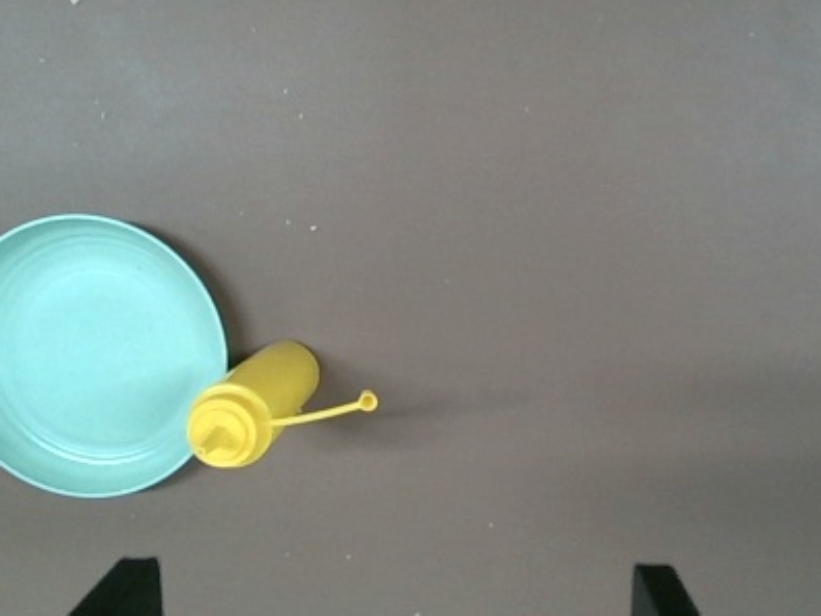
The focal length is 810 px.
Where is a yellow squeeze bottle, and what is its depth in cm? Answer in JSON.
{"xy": [241, 411], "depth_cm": 42.2}
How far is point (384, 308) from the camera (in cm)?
56.4
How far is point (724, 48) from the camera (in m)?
0.541
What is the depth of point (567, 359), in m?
0.565
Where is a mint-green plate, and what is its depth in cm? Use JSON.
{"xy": [81, 339], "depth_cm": 56.7}
